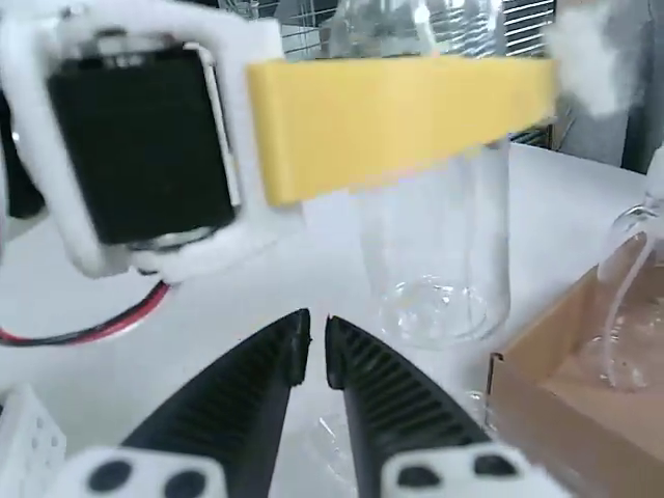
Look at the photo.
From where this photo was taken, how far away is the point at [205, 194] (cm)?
About 9.4cm from the camera.
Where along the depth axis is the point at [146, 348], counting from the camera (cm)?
32.3cm, roughly.
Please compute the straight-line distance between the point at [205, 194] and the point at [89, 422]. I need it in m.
roughly 0.251m
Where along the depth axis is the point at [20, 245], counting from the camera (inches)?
The camera is 18.1in from the point at [20, 245].
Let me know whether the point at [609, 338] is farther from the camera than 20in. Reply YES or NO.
NO.
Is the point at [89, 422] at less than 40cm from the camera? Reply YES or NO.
YES.
